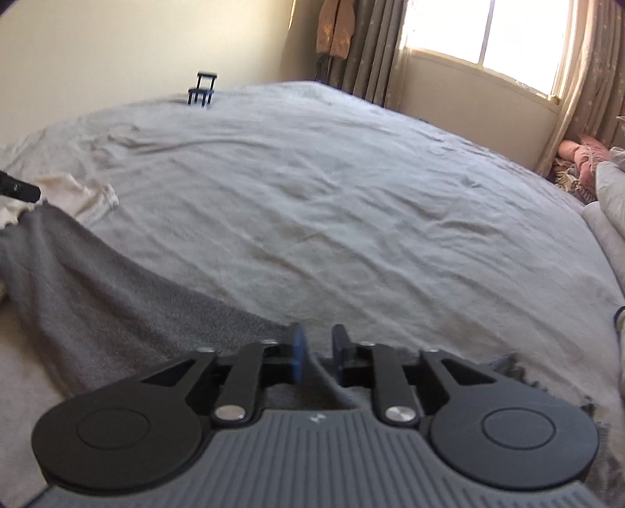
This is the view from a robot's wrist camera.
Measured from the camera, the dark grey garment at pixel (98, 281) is 7.6 inches away.
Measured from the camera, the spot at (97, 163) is 15.1 inches away.
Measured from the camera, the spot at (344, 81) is 86.1 inches away.
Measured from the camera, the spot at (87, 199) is 10.1 inches away.
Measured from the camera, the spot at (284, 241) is 11.5 inches away.
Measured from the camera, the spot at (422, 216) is 15.5 inches away.
